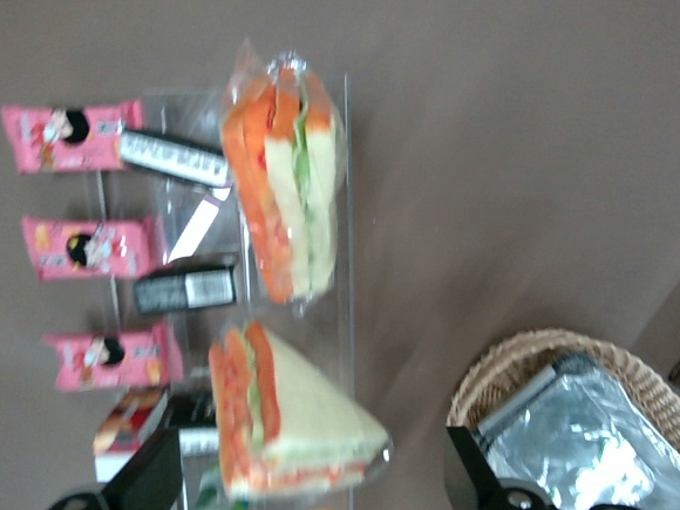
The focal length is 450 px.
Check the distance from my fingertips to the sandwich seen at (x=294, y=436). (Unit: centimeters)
9 cm.

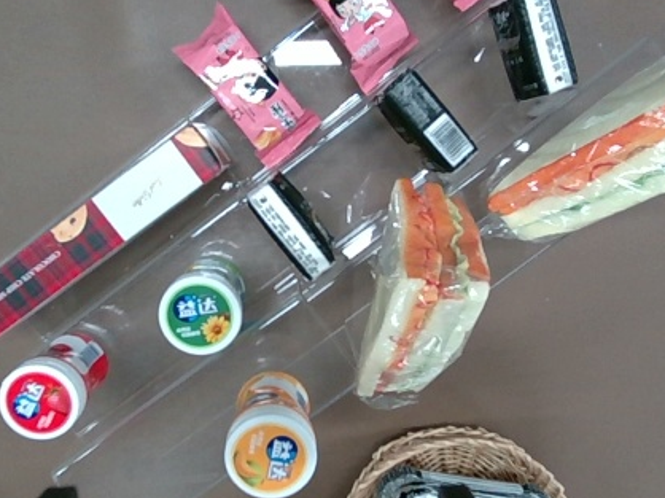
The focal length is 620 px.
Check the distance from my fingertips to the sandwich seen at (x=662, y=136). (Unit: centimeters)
30 cm.

